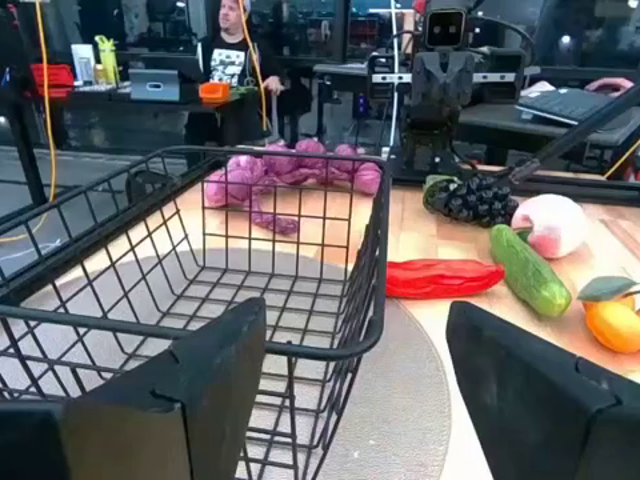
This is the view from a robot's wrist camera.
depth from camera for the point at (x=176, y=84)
About 2.09 metres
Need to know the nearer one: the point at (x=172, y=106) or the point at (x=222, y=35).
The point at (x=172, y=106)
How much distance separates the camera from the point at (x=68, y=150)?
About 3.40 metres
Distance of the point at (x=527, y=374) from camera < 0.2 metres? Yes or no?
Yes
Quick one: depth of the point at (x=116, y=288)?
About 0.44 metres
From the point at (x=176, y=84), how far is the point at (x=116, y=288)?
About 1.90 metres
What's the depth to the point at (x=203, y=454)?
About 0.07 metres
